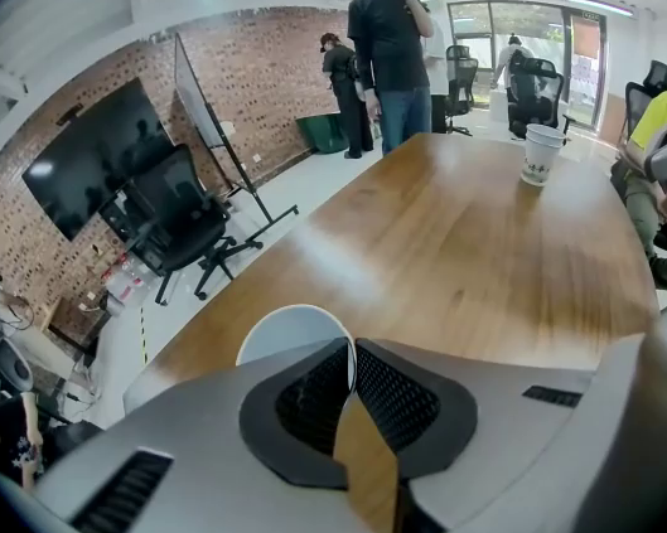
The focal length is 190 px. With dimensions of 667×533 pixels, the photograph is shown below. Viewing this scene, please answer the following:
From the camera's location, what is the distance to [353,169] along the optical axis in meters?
2.053

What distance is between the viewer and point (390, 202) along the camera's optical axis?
30.6 cm

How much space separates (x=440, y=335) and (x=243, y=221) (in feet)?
7.159

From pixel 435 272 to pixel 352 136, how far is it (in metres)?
2.552

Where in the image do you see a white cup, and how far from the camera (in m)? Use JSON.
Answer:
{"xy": [284, 334], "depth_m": 0.125}

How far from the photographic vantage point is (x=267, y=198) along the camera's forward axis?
2.158m

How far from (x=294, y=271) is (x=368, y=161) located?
2287 mm

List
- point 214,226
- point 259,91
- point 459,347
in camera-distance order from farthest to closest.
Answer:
1. point 259,91
2. point 214,226
3. point 459,347

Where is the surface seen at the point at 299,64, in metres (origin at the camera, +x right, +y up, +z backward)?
(-0.598, 2.957, -1.906)

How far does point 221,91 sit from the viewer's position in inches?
61.18

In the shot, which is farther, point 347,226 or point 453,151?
point 453,151

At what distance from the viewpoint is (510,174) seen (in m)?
0.263

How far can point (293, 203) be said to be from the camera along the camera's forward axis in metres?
1.898

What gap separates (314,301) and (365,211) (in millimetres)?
175

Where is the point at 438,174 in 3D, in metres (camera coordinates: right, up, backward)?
(0.212, 0.184, -0.323)

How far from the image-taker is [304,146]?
2.681m

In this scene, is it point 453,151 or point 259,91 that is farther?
point 259,91

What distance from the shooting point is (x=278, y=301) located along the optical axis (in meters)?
0.244
